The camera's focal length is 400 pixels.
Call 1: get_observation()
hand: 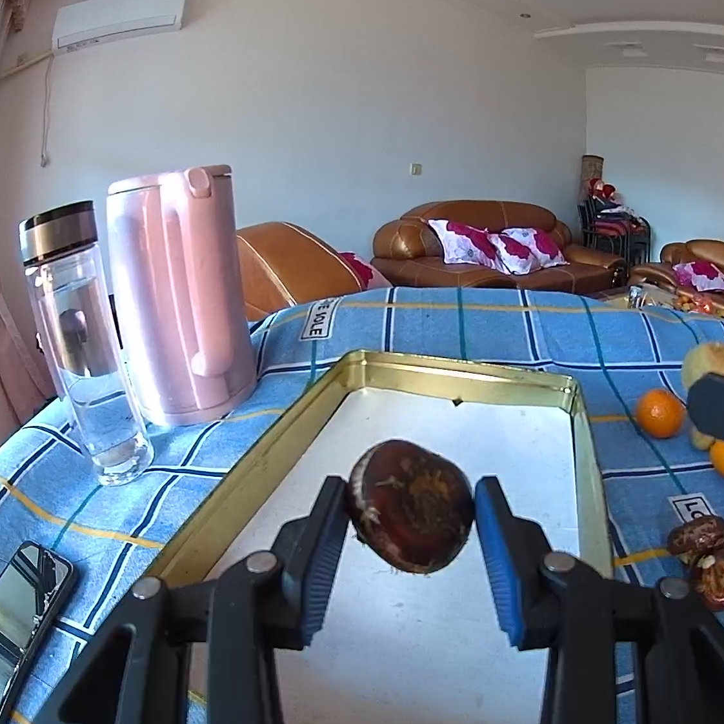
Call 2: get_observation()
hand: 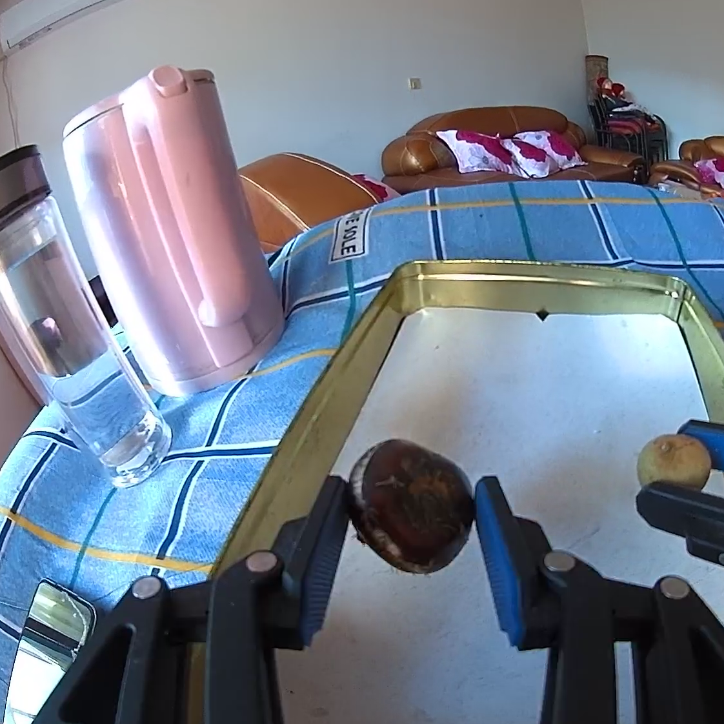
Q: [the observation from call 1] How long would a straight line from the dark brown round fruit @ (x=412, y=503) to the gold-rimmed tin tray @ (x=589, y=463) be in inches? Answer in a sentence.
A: From the dark brown round fruit @ (x=412, y=503) to the gold-rimmed tin tray @ (x=589, y=463) it is 6.1 inches.
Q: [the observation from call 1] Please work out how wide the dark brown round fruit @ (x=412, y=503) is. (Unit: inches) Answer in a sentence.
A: The real width of the dark brown round fruit @ (x=412, y=503) is roughly 1.6 inches.
